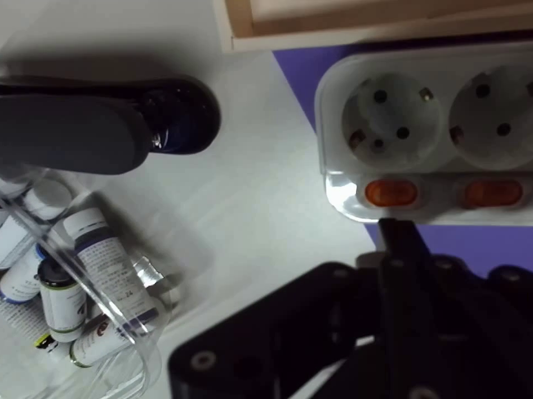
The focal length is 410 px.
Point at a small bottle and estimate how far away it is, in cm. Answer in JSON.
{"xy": [47, 198], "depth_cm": 24.2}
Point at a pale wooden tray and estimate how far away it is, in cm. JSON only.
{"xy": [262, 24], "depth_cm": 19.0}
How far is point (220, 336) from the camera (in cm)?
9.2
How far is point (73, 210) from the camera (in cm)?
25.9
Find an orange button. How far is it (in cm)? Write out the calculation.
Location: (387, 193)
Opposite edges: (365, 193), (417, 193)
Size in pixels = 417 - 365 = 52 px
Real size ~ 2.3 cm
Distance from the camera = focal length * real size / size in pixels = 410 * 2.3 / 52 = 18.1 cm
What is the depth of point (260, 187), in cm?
23.2
